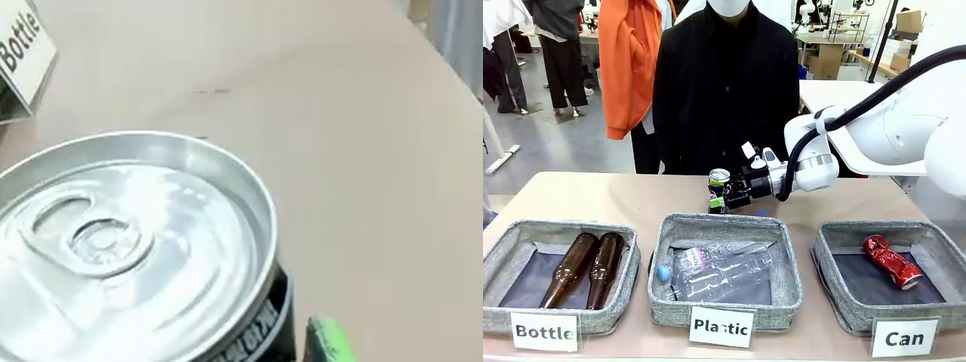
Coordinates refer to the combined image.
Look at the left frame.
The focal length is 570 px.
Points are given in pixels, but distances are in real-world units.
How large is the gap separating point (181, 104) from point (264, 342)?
313 millimetres

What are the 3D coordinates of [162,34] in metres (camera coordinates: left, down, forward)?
(0.067, -0.130, 0.489)

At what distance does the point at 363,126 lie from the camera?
0.343 meters

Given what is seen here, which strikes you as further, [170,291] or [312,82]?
[312,82]

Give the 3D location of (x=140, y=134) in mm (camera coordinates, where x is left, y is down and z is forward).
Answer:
(18, -9, 103)

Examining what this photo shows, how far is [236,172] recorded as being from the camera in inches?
3.74

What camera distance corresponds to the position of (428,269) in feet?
0.808

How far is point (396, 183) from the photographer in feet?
0.973

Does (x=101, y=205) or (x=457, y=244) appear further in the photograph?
(x=457, y=244)

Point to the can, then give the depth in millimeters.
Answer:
(106, 273), 81 millimeters

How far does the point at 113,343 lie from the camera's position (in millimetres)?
73

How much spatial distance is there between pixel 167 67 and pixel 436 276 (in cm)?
27.2

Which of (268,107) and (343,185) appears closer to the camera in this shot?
(343,185)

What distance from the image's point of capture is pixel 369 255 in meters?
0.257

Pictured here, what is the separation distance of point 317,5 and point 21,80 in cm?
27.6

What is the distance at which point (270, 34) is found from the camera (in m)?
0.469

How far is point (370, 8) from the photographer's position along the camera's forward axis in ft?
1.637

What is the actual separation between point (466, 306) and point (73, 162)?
0.619 ft
